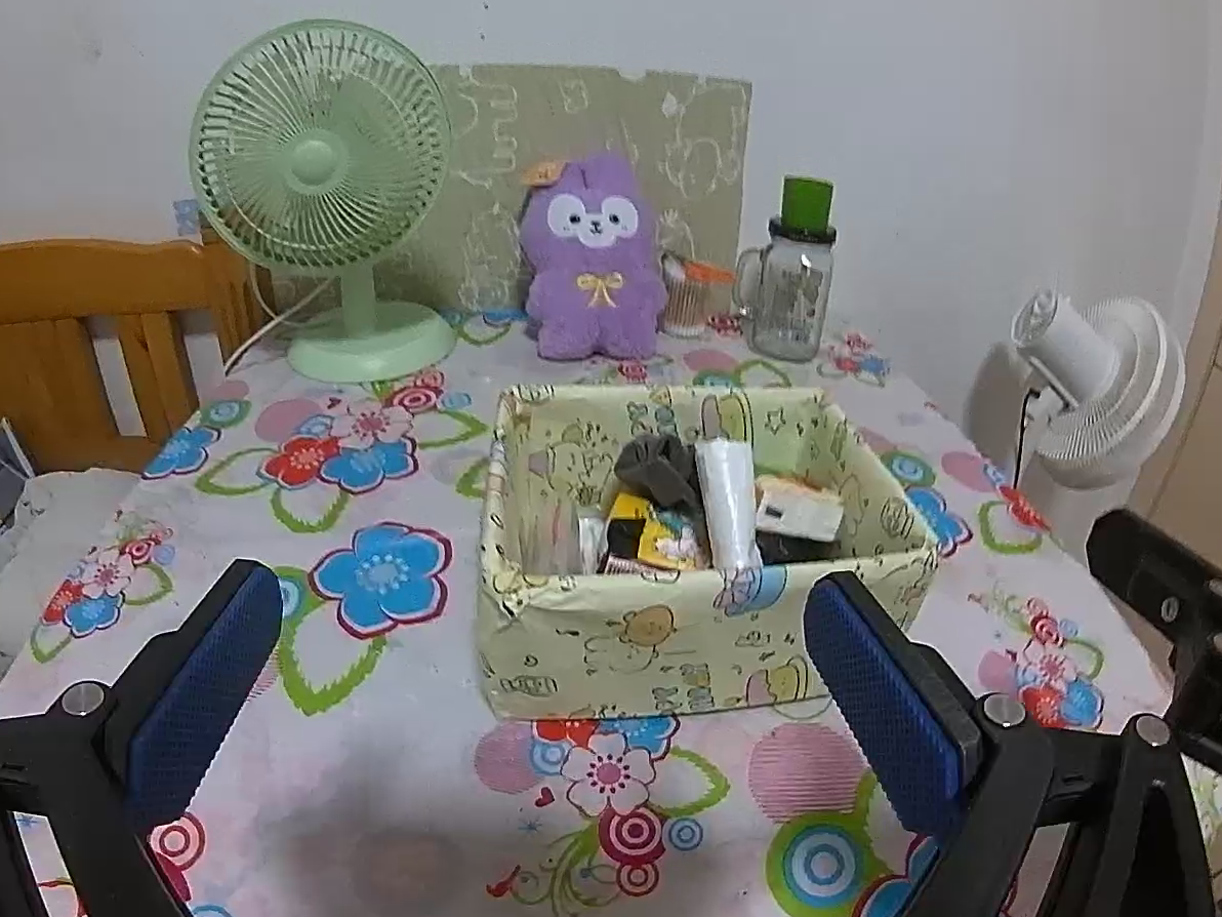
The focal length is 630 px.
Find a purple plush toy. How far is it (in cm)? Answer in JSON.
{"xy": [596, 260], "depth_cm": 59.7}
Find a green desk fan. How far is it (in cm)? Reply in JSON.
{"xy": [324, 183], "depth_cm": 44.5}
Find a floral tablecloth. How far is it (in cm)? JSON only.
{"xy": [370, 757], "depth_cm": 24.3}
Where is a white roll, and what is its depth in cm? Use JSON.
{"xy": [724, 501], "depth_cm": 28.3}
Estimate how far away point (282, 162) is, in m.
0.433
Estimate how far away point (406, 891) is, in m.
0.185
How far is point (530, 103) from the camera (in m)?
0.636
